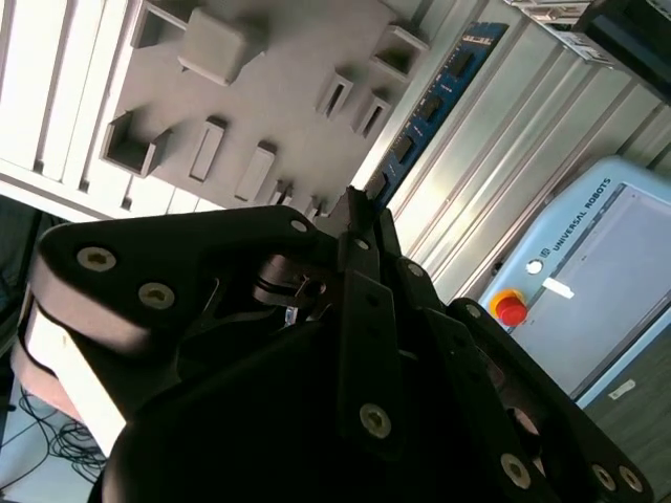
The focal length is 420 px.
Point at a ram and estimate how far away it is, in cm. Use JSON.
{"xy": [435, 99], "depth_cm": 15.2}
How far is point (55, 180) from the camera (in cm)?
38.3
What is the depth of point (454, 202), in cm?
41.0
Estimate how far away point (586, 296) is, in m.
0.44
